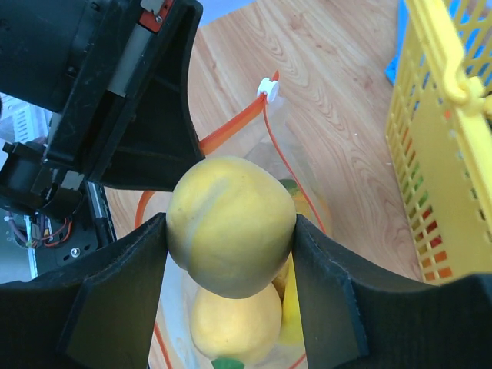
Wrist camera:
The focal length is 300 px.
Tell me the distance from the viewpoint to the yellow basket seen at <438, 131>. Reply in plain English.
It's 0.250 m away.
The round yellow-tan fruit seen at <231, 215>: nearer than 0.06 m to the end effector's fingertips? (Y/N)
Y
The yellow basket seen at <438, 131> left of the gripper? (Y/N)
N
